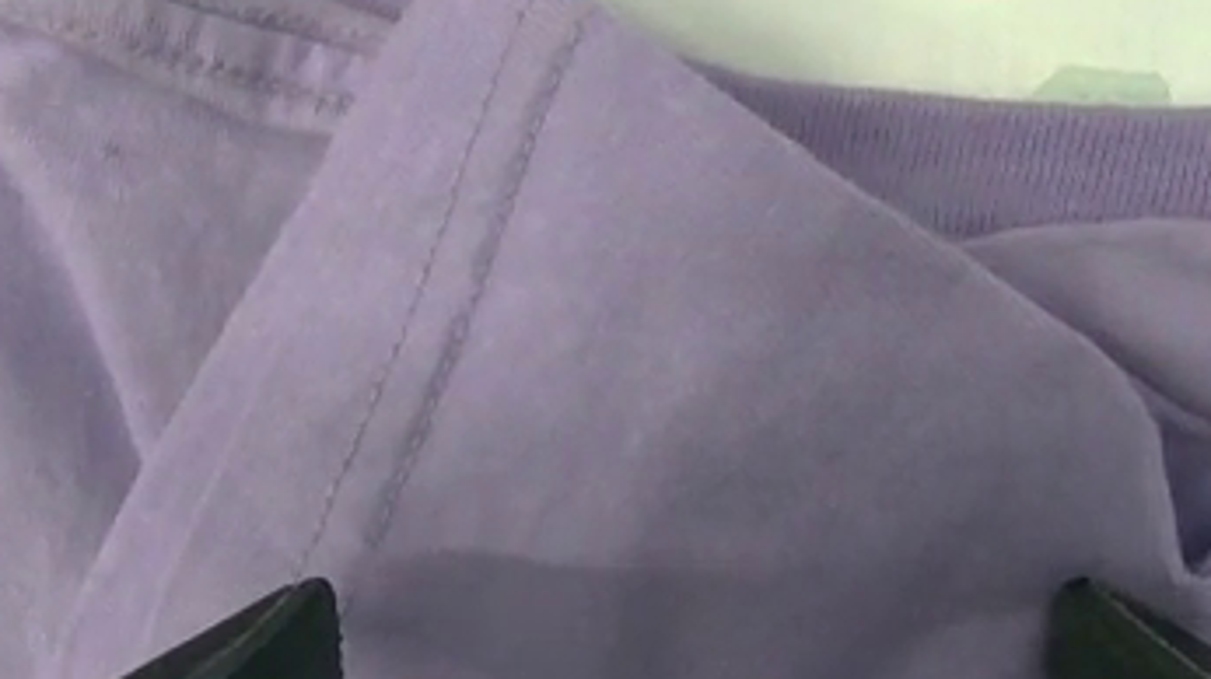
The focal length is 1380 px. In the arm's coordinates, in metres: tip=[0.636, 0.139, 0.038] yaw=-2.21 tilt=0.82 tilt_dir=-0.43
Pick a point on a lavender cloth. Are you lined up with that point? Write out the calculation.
Lavender cloth: at (694, 414)
Spot straight below the gripper: (690, 610)
Gap right in the image ≈ 0.002 m
Gap up in the image ≈ 0.022 m
Image right, in the arm's axes = (cos(yaw), sin(yaw)) = (cos(-2.21), sin(-2.21)) = (-0.597, -0.803)
Image up, in the arm's axes = (-sin(yaw), cos(yaw)) = (0.803, -0.597)
Move = gap right × image right + gap up × image up = 0.002 × (-0.597, -0.803) + 0.022 × (0.803, -0.597) = (0.016, -0.015) m
New position = tip + move = (0.636, 0.139) + (0.016, -0.015) = (0.652, 0.124) m
Distance to move = √(0.016² + (-0.015)²) = 0.022 m
Lined up (within 0.02 m)? 0.022 ≥ 0.02, so no
